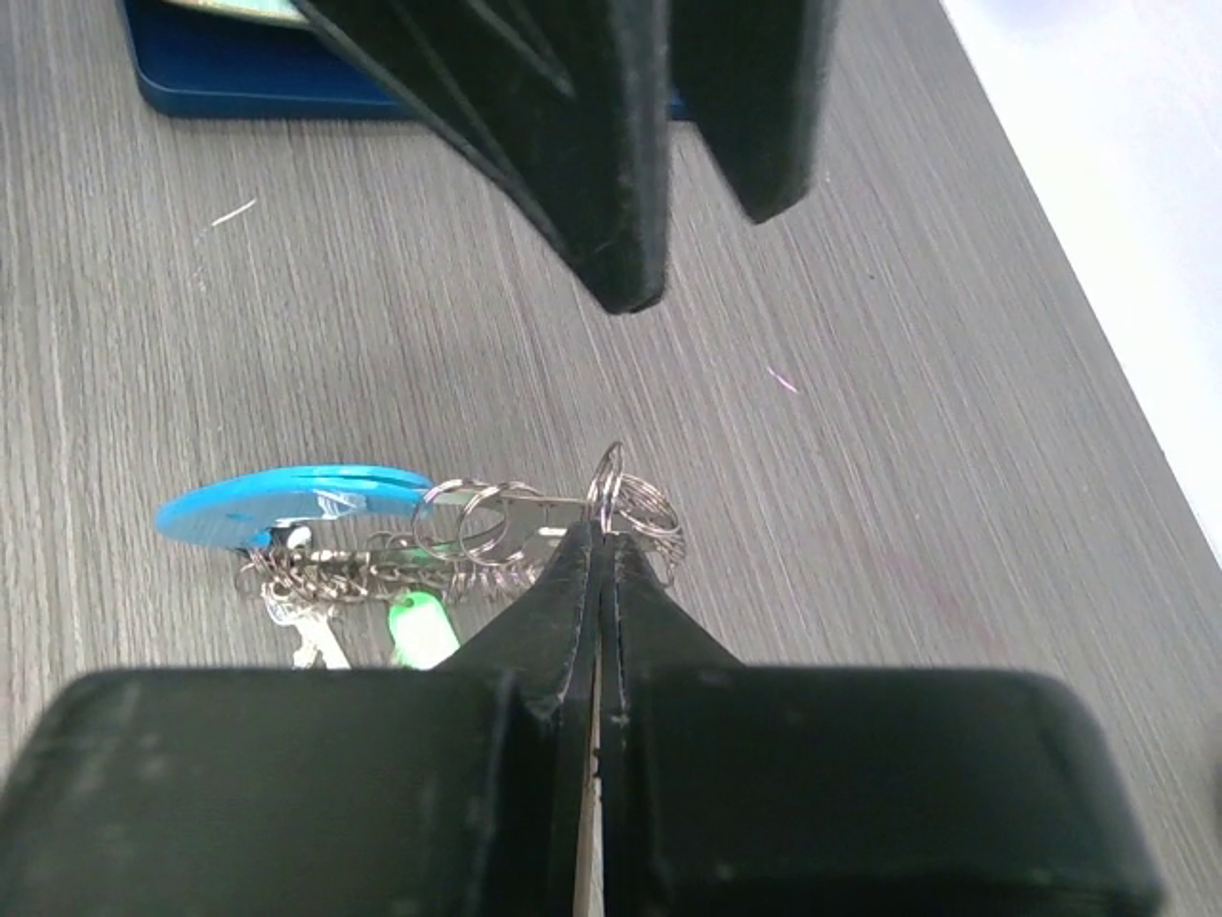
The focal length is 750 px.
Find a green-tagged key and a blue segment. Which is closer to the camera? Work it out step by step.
Green-tagged key: pixel (422, 631), depth ≈ 29.3 cm
Blue segment: pixel (340, 491), depth ≈ 17.0 cm
Depths: 17.0 < 29.3
Closer to the camera: blue segment
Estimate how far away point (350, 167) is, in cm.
37.0
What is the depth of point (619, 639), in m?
0.089
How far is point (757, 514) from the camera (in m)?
0.389
